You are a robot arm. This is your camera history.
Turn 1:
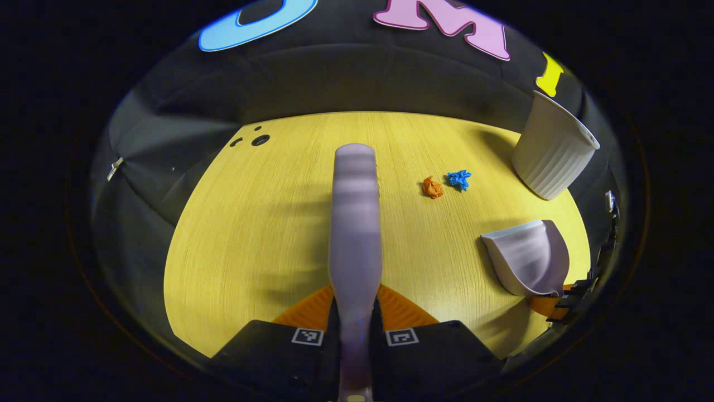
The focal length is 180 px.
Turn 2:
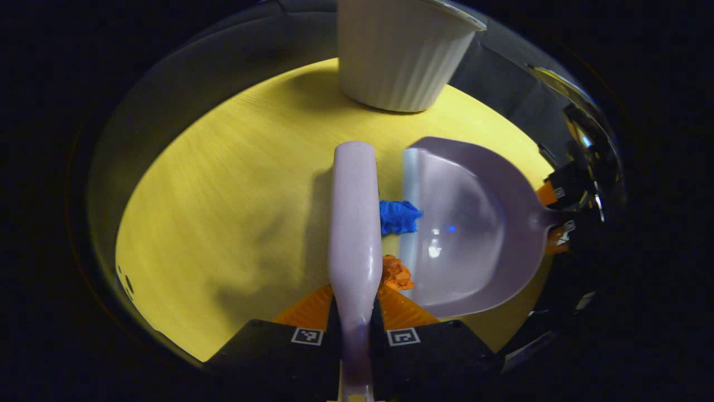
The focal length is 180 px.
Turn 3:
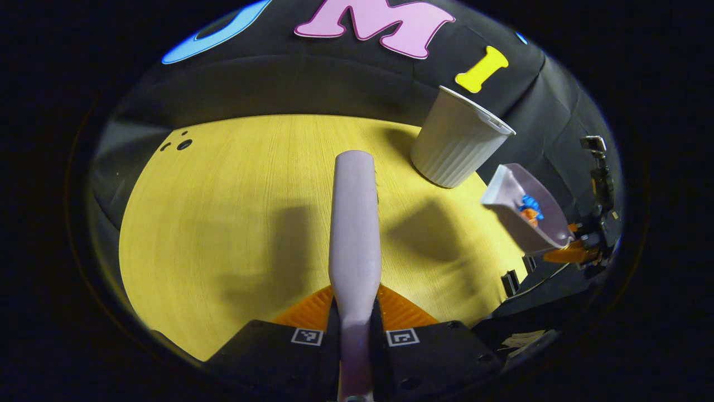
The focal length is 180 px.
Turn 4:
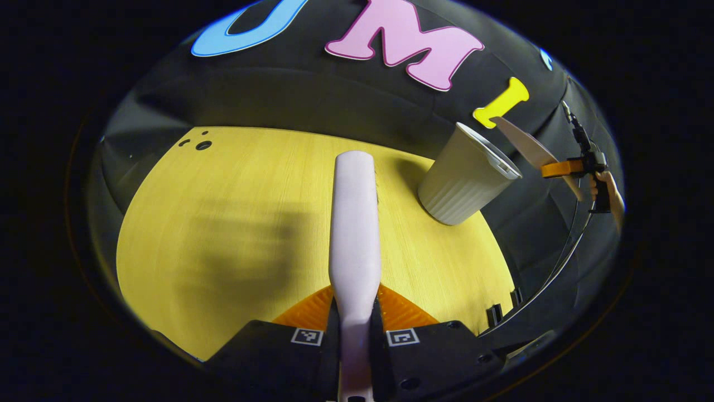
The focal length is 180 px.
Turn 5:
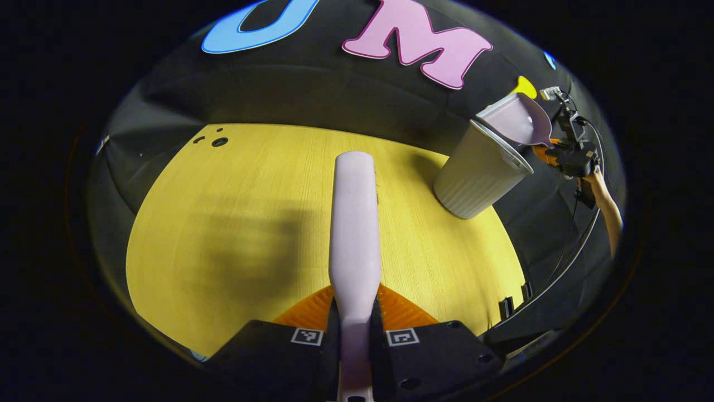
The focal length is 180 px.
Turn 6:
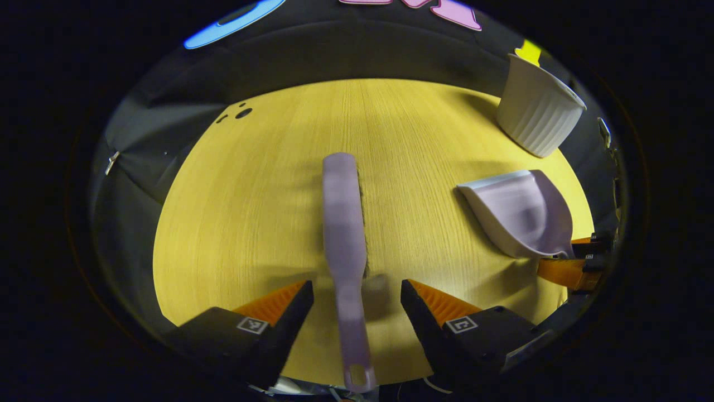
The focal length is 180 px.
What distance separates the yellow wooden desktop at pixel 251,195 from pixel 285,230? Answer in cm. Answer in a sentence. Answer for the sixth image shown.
The 3D distance between the yellow wooden desktop at pixel 251,195 and pixel 285,230 comes to 8.7 centimetres.
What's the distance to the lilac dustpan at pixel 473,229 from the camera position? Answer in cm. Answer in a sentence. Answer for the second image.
The distance between the lens and the lilac dustpan at pixel 473,229 is 15.7 centimetres.
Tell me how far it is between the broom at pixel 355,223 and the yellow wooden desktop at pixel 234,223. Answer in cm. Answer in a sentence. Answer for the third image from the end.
The broom at pixel 355,223 and the yellow wooden desktop at pixel 234,223 are 26.6 centimetres apart.
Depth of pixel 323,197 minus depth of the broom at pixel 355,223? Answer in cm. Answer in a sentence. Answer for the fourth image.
Relative to the camera, pixel 323,197 is deeper than the broom at pixel 355,223 by 26.1 centimetres.
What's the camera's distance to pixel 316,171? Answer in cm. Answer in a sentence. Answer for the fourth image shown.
The depth of pixel 316,171 is 42.4 centimetres.
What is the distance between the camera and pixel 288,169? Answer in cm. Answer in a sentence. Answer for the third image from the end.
The distance from the camera to pixel 288,169 is 39.8 centimetres.
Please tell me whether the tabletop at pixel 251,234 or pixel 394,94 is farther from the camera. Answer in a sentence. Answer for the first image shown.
Between pixel 394,94 and the tabletop at pixel 251,234, the one that lies farther from the camera is pixel 394,94.
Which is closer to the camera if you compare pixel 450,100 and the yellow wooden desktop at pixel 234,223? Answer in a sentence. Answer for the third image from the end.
Looking at pixel 450,100 and the yellow wooden desktop at pixel 234,223, what sits nearer the lens is the yellow wooden desktop at pixel 234,223.
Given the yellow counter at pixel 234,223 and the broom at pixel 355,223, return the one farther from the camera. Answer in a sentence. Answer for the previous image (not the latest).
Of the yellow counter at pixel 234,223 and the broom at pixel 355,223, the one with the larger depth is the yellow counter.
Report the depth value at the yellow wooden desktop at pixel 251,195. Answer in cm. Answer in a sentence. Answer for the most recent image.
Looking through the camera, the yellow wooden desktop at pixel 251,195 is about 22.6 centimetres away.
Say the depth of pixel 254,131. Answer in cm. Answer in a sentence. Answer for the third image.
The distance between the camera and pixel 254,131 comes out to 29.7 centimetres.
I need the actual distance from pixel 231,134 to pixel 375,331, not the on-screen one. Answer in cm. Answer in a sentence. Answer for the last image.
Going straight from pixel 231,134 to pixel 375,331 covers 49.0 centimetres.
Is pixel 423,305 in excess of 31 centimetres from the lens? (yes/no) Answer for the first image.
No.
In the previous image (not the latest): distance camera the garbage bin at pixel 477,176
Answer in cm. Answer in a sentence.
Along the camera's viewing axis, the garbage bin at pixel 477,176 is 34.8 centimetres out.
